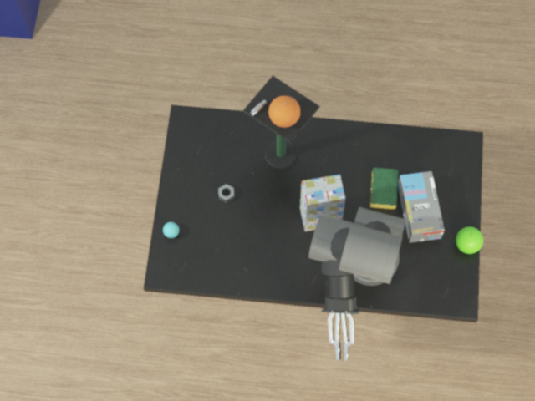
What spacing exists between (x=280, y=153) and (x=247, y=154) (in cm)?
9.5

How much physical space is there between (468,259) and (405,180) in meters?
0.257

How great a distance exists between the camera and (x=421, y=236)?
273.7 cm

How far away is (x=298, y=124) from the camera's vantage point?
2.600 meters

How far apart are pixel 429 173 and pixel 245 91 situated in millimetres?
1297

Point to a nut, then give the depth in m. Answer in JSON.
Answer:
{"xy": [226, 189], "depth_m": 2.814}

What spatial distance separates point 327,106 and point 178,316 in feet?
3.060

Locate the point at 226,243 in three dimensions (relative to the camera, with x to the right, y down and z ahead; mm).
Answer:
(-106, 110, 2769)

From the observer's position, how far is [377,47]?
3.994 metres

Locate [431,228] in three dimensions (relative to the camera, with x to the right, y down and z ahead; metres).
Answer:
(0.411, 0.070, 2.715)

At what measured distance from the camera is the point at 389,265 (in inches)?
91.57

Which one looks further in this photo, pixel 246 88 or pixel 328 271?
pixel 246 88

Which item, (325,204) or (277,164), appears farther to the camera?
(277,164)

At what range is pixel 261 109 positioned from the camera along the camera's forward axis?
2.606 metres

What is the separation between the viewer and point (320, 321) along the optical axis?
3.597 m

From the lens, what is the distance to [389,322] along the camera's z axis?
359.3 cm

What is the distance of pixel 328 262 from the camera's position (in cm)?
248.8

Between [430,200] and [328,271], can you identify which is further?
[430,200]
